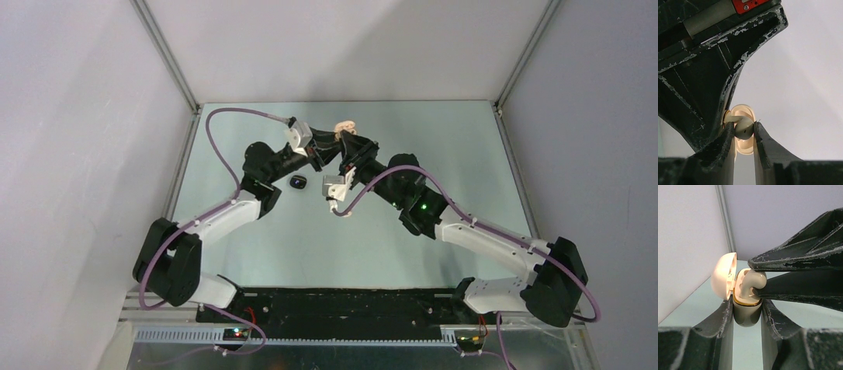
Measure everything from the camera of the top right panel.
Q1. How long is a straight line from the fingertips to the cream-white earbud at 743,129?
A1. 0.007 meters

